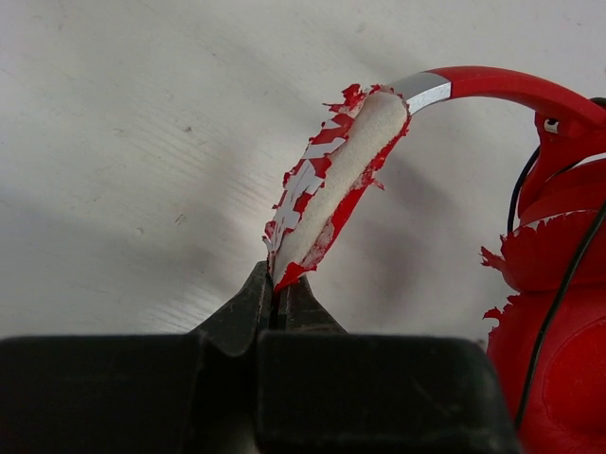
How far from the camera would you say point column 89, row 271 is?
0.175 m.
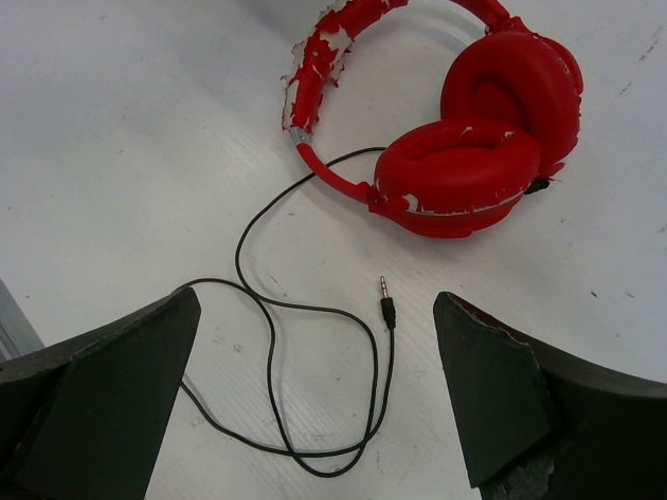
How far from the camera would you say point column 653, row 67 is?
0.299 m.
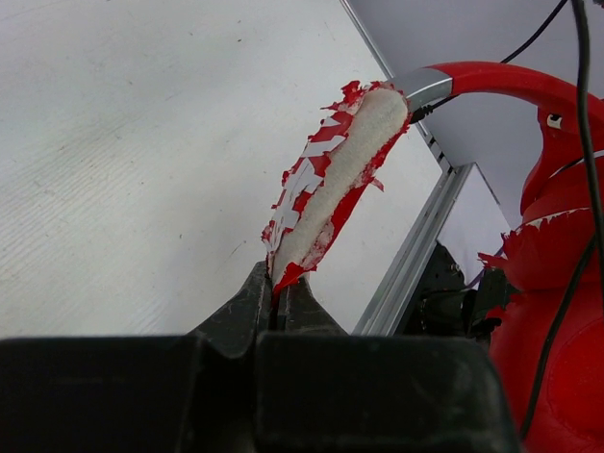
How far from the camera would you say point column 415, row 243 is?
0.497 m.
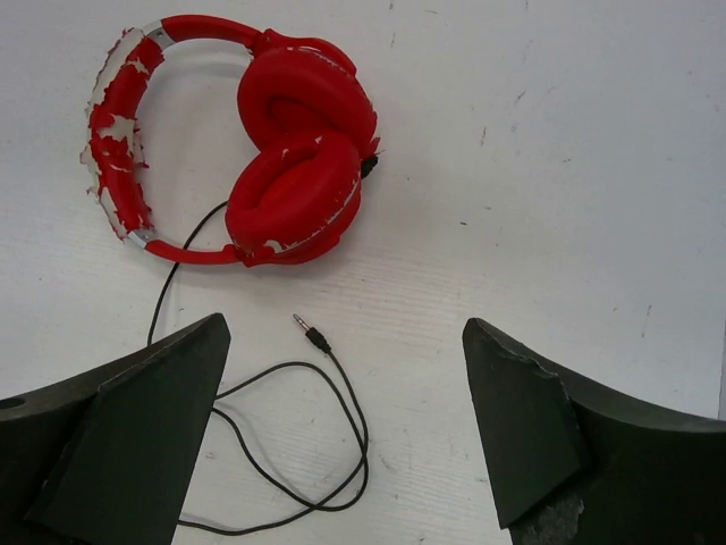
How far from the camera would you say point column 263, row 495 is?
0.291 m.
